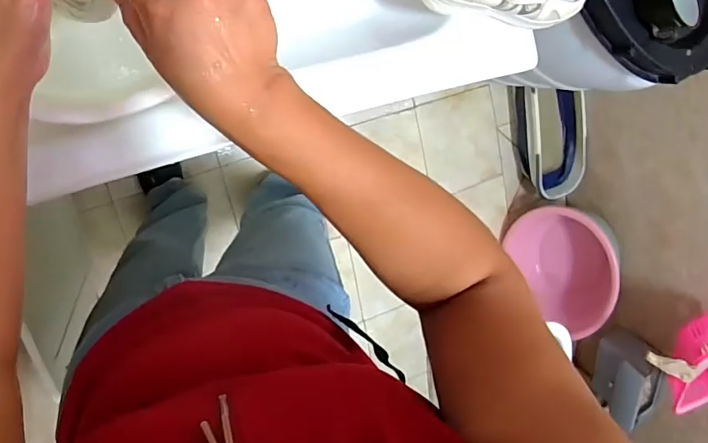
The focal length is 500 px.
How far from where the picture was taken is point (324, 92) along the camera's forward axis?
1.816ft

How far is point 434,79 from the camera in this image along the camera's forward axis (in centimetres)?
58.1

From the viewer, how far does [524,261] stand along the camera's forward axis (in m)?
1.699

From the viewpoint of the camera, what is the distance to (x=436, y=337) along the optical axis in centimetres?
36.6

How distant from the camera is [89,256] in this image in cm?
105.6

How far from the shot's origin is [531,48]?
610mm

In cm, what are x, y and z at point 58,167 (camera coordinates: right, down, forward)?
(-29.0, -5.2, 43.4)

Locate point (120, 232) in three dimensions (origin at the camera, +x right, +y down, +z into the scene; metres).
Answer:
(-0.577, 0.032, 1.152)

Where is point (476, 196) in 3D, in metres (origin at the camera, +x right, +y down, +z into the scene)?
(0.408, -0.075, 1.620)

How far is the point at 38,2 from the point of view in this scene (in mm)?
263

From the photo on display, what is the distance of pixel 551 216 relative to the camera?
1658mm

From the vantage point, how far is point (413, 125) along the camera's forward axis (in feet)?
4.774

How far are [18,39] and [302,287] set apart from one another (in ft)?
1.420
